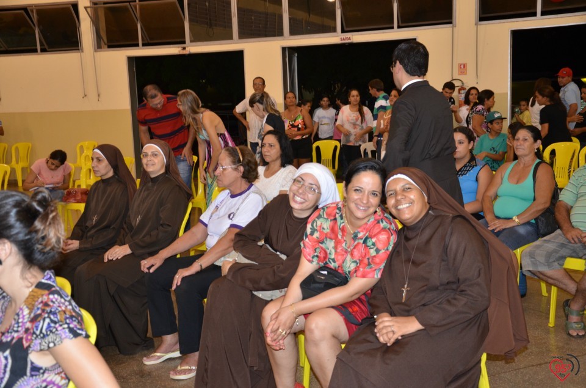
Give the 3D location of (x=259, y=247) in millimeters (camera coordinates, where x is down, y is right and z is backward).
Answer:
(290, -183, -3143)

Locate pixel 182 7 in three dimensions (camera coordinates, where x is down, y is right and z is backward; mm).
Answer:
(-3400, -2012, -10641)

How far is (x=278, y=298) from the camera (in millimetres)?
2938

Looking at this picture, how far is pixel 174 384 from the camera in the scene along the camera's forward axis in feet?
10.8

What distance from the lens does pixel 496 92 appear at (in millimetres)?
9281

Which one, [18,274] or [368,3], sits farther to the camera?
[368,3]

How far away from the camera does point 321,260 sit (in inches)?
110

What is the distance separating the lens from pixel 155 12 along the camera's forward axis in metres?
10.8

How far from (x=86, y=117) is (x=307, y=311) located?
9.83 meters

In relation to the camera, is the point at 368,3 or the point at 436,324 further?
the point at 368,3

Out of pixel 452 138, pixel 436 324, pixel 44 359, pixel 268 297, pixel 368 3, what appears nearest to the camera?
pixel 44 359

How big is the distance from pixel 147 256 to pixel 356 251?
1704 millimetres

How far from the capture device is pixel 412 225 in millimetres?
2564

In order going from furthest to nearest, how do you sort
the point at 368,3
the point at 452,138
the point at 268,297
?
the point at 368,3 > the point at 452,138 > the point at 268,297

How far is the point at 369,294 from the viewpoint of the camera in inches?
112

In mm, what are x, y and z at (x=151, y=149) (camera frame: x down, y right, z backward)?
(-301, -954, -3932)

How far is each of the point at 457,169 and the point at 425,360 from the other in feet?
8.10

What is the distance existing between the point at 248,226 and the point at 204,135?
2.41m

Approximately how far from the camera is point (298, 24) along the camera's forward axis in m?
10.2

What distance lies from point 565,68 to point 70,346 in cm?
819

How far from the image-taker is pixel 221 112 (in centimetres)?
1269

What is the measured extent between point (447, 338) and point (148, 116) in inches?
188

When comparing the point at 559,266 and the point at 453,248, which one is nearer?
the point at 453,248
